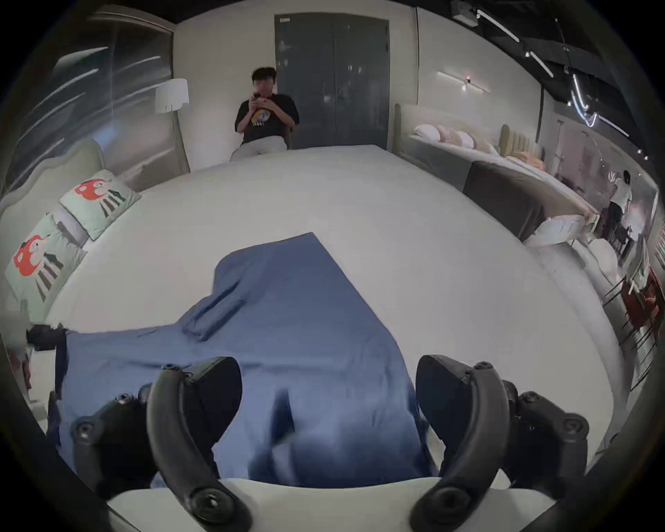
camera distance: point (311, 180) less than point (448, 126)? (yes/no)
Answer:
yes
Say the depth of point (332, 291). Reply in plain English.
Answer:
Maybe 229mm.
Depth-wise, which is further back, point (242, 239) or point (441, 409)? Reply in plain English.
Answer:
I'd go with point (242, 239).
Report the depth value at point (215, 293). Reply in plain English.
Answer:
Around 224mm.
Say the depth of point (218, 424). Reply in plain English.
Answer:
That's 61mm.
What's the straight distance from point (441, 409) over to point (311, 180)? Reply in plain English.
Answer:
~573mm
